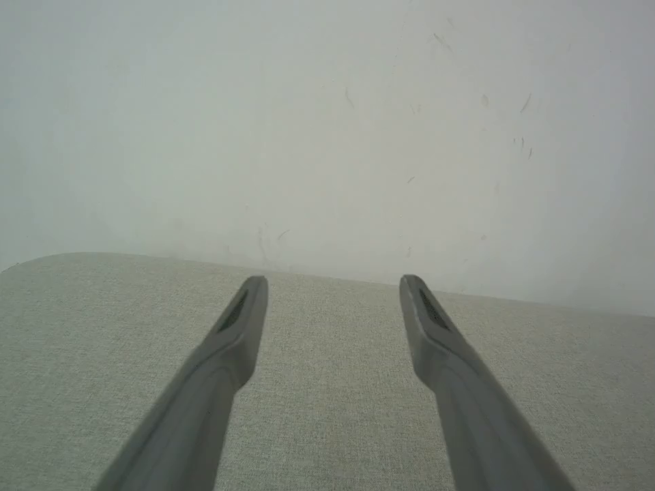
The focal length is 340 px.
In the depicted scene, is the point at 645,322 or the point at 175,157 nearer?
the point at 645,322

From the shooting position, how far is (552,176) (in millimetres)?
518

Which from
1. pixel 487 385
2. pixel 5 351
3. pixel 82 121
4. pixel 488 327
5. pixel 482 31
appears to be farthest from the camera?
pixel 82 121

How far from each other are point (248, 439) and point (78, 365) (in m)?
0.15

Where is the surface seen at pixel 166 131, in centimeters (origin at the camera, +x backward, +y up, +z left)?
(-51.0, 17.1, 24.3)

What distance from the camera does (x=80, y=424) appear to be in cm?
22.3

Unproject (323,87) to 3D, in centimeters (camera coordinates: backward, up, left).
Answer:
(-46.6, 22.3, 0.5)

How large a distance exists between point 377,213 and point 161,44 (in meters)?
0.40

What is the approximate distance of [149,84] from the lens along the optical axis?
18.73 inches

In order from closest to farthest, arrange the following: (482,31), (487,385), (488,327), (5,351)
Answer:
(487,385)
(5,351)
(488,327)
(482,31)

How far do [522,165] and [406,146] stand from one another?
0.19 meters

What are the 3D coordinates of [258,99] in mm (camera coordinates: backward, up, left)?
(-479, 210, 98)

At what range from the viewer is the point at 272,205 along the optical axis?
56.4 centimetres

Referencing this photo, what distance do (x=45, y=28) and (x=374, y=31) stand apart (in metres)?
0.45

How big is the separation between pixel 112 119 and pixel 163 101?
0.280ft

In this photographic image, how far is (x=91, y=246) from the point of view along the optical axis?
609mm

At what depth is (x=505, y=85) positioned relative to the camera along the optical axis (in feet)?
1.48

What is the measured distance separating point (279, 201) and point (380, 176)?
0.561 feet

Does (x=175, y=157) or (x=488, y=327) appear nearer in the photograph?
(x=488, y=327)

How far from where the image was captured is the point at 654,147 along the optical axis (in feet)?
1.59

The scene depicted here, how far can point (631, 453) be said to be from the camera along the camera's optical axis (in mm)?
227

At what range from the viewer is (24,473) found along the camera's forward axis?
194mm
